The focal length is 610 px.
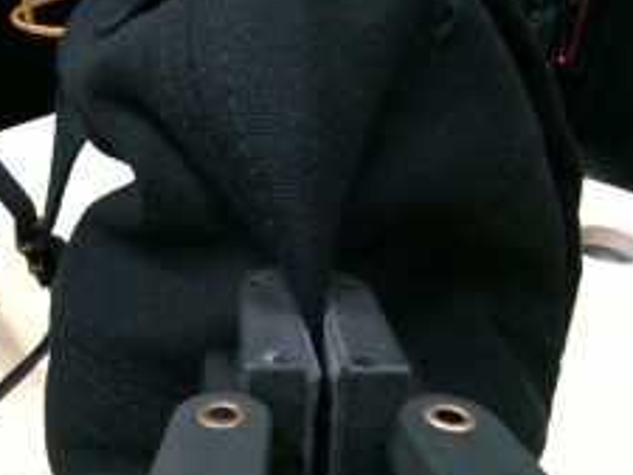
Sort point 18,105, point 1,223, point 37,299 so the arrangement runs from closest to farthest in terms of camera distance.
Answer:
point 37,299, point 1,223, point 18,105

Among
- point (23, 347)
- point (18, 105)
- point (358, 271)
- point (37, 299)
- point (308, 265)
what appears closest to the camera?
point (308, 265)

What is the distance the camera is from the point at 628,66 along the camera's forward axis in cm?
173.7

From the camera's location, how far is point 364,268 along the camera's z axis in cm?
12.6

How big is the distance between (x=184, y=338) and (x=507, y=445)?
6.4 centimetres

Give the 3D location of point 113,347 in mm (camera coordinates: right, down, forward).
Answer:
(-41, 22, 120)

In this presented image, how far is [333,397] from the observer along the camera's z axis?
3.14 inches

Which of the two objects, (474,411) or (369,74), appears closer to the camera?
(474,411)

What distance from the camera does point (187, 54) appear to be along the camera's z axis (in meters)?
0.098

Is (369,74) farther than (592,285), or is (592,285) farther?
(592,285)

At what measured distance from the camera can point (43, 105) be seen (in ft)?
4.247

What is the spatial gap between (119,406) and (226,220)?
0.161ft

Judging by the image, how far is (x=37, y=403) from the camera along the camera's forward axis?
33.0cm

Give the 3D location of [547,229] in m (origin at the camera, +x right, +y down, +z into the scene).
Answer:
(0.047, -0.001, 0.135)

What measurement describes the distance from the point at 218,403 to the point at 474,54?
0.078m

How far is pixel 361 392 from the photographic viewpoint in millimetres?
77

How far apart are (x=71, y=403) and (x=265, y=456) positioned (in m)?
0.088

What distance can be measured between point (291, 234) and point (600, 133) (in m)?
2.030

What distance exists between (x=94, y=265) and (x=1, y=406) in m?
0.261

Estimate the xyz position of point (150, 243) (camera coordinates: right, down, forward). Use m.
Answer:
(-0.033, 0.001, 0.117)

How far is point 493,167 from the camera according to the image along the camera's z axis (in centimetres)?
12.0

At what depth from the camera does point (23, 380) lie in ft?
1.128

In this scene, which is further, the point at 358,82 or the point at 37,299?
the point at 37,299
